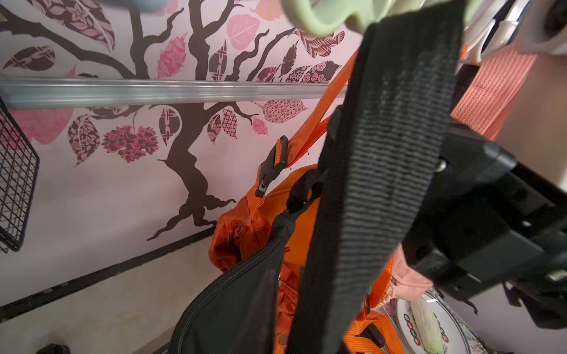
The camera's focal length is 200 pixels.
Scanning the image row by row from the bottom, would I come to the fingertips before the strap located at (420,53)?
Yes.
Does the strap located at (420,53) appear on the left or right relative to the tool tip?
Going by the photo, right.
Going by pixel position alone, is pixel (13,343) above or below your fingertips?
In the image, pixel (13,343) is below the fingertips.
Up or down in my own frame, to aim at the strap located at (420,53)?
It has to go up to point at the strap located at (420,53).
